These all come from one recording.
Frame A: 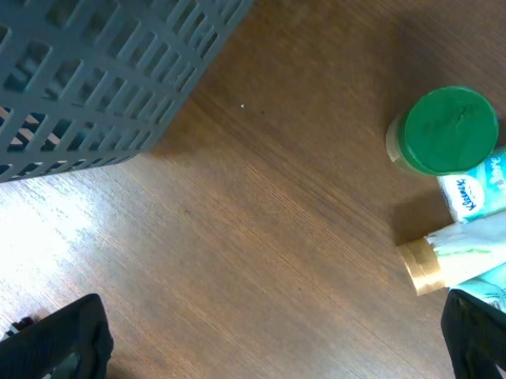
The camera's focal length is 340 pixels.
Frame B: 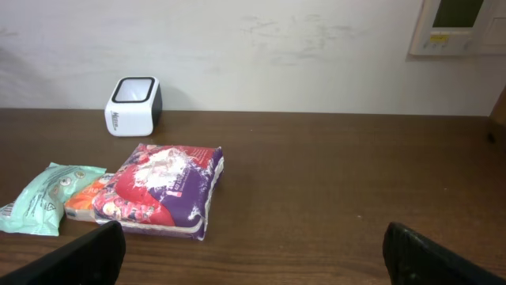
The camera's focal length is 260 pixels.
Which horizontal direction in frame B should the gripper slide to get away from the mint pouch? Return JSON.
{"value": "right"}
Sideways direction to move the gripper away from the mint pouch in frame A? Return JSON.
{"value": "left"}
